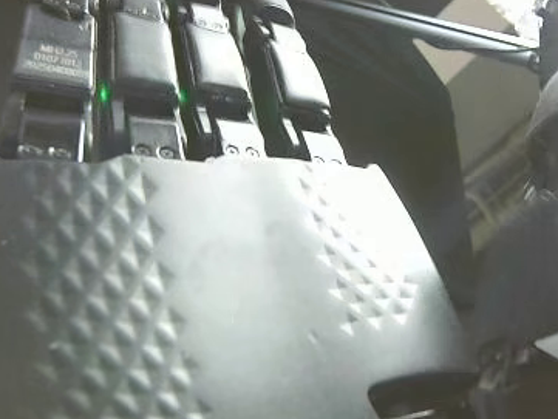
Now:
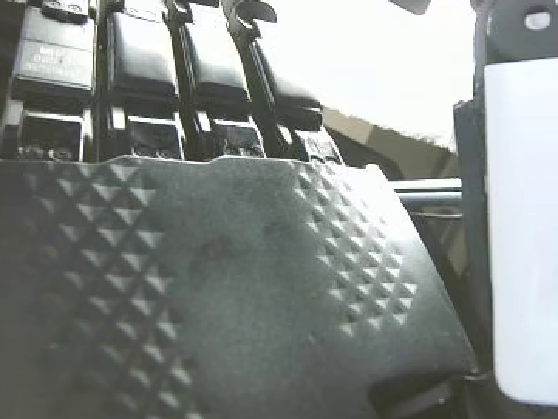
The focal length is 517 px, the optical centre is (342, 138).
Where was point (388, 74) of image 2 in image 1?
out of view
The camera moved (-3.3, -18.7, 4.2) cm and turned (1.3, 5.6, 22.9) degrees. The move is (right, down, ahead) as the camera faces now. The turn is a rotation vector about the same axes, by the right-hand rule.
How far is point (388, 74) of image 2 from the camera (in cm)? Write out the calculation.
In image 1: out of view, so can't triangulate
Estimated depth ≈ 54.7 cm
